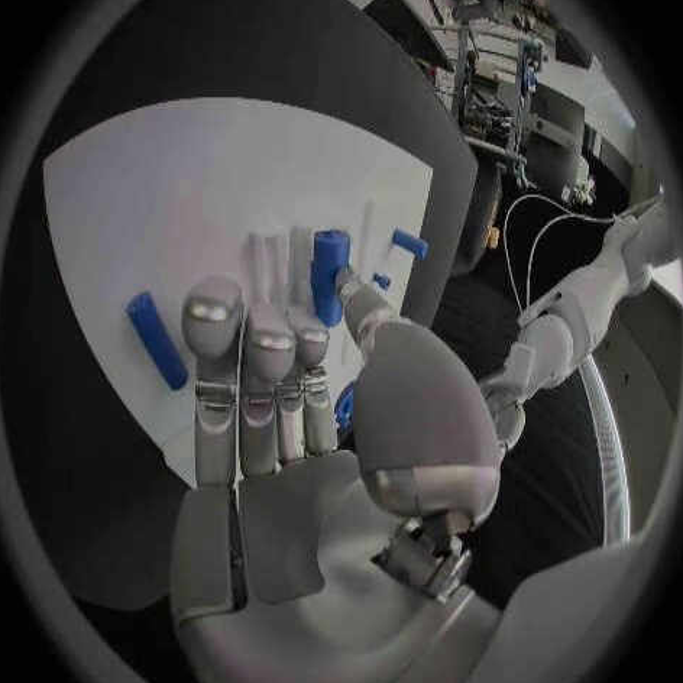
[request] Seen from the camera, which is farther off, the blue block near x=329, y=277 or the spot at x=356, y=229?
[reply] The spot at x=356, y=229.
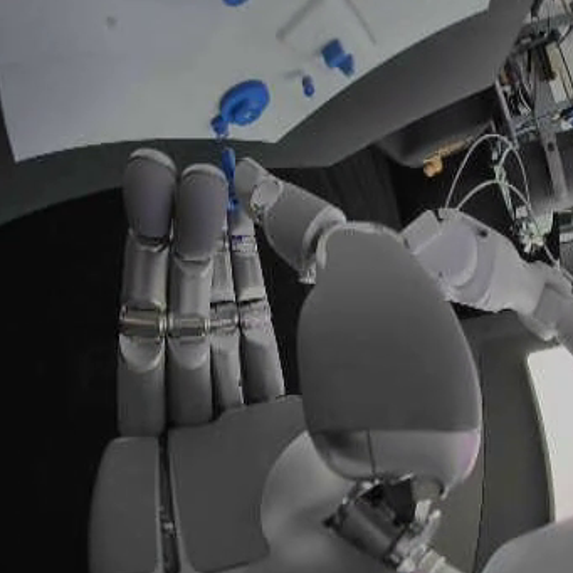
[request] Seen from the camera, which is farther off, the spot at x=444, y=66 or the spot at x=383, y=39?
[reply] The spot at x=444, y=66.
